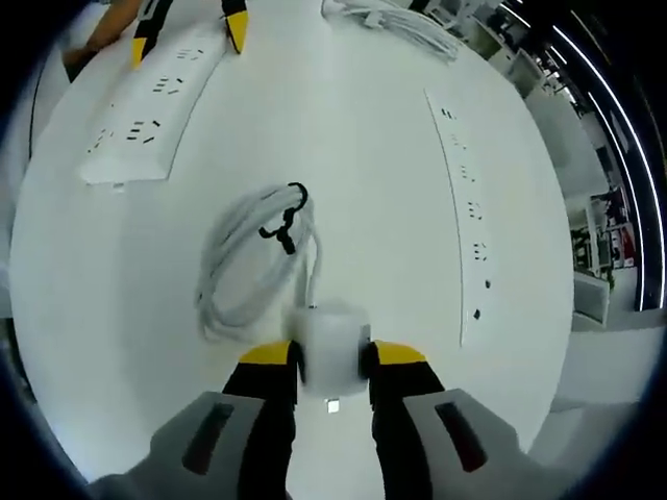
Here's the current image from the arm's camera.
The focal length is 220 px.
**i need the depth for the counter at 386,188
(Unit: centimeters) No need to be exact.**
16cm

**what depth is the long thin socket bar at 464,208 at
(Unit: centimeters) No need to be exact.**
18cm

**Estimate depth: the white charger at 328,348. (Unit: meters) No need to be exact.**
0.10m

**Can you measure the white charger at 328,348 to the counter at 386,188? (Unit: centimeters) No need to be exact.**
12cm

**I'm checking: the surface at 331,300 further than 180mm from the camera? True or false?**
false

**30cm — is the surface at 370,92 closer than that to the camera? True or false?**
true

